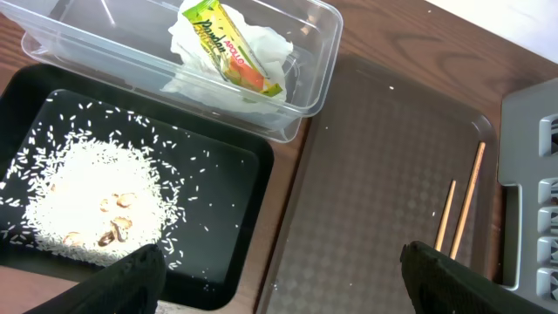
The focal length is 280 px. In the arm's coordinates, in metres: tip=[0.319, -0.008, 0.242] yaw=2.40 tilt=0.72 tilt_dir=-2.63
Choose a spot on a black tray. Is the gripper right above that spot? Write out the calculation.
Black tray: pixel (200, 288)
Where the gripper would land: (222, 231)
Error right in the image ≈ -0.021 m
Error up in the image ≈ -0.061 m
Image right, in the arm's axes = (cos(yaw), sin(yaw)) = (cos(2.40), sin(2.40)) = (-0.737, 0.675)
Image up, in the arm's axes = (-sin(yaw), cos(yaw)) = (-0.675, -0.737)
Move = error right · image right + error up · image up = -0.021 · (-0.737, 0.675) + (-0.061) · (-0.675, -0.737) = (0.057, 0.031) m
New position = tip + move = (0.319, -0.008) + (0.057, 0.031) = (0.376, 0.023) m
Distance to move = √(0.057² + 0.031²) = 0.065 m
Lined up (within 0.02 m)? 0.065 ≥ 0.02, so no
